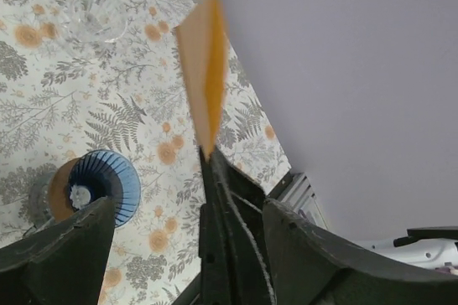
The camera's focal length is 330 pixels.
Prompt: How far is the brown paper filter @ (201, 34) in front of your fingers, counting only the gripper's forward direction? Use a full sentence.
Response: In the gripper's forward direction, the gap from the tips to the brown paper filter @ (201, 34) measures 7.6 centimeters.

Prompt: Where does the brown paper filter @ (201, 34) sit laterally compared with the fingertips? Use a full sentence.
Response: Taken left-right from the claw, the brown paper filter @ (201, 34) is located 0.7 centimeters to the right.

